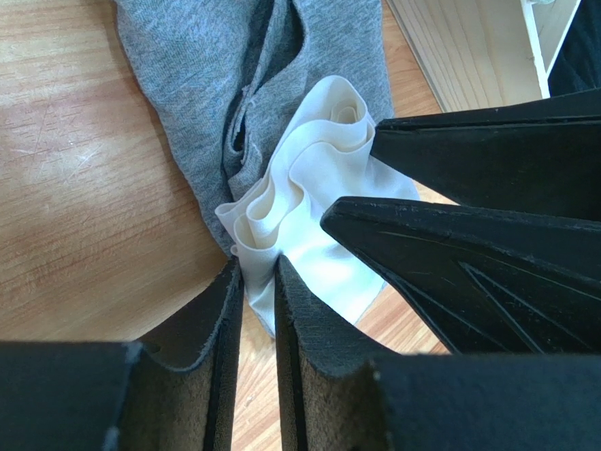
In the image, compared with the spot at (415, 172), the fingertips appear lower.
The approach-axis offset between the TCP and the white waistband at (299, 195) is 0.4 in.
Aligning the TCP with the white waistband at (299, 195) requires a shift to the right.
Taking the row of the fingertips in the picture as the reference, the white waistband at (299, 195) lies above it.
